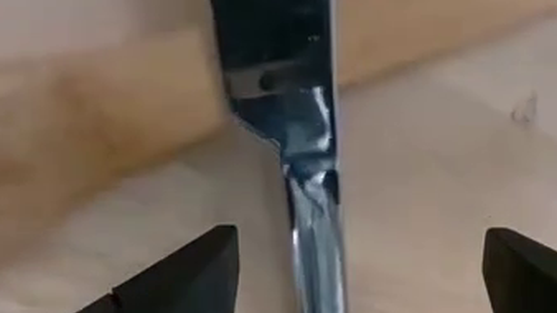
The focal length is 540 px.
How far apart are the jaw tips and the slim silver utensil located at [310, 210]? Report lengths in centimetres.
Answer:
Looks like 1.7 centimetres.
